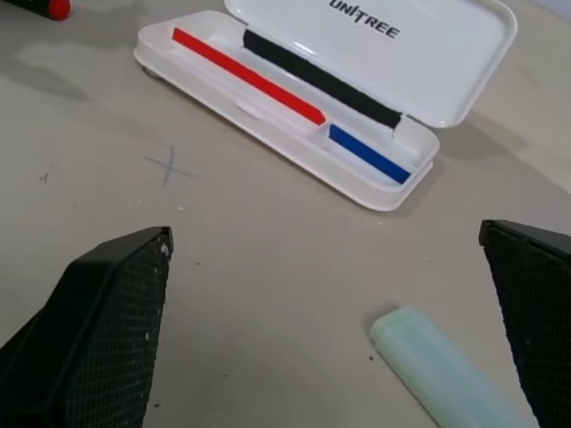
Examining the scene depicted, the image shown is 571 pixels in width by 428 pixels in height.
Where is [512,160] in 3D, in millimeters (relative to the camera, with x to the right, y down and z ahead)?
(164, -39, 377)

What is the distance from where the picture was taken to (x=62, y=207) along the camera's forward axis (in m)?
0.25

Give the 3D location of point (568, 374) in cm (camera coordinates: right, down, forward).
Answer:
(3.9, 2.2, 7.3)

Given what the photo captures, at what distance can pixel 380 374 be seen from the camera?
0.754ft

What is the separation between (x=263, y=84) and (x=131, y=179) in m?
0.12

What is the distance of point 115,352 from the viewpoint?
0.07 metres

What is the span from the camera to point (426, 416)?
8.64 inches

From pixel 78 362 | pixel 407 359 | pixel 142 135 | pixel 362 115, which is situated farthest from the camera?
pixel 362 115

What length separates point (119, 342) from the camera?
74 mm

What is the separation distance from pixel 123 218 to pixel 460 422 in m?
0.18

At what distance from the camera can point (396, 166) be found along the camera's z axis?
322 millimetres

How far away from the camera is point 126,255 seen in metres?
0.08

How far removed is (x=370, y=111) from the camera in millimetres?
367

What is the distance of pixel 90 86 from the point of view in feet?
1.06

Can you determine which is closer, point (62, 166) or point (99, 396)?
point (99, 396)

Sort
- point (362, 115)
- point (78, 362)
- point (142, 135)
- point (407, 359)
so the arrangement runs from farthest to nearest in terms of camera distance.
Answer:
1. point (362, 115)
2. point (142, 135)
3. point (407, 359)
4. point (78, 362)

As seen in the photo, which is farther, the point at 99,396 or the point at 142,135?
the point at 142,135

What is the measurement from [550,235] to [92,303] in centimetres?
7.2

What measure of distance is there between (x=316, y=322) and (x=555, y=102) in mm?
351

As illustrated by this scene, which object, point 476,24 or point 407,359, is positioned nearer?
point 407,359

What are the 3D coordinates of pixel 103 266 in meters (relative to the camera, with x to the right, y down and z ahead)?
(-0.026, 0.007, 0.076)

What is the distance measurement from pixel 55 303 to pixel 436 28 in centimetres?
34.6

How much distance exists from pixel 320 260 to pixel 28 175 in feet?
0.49
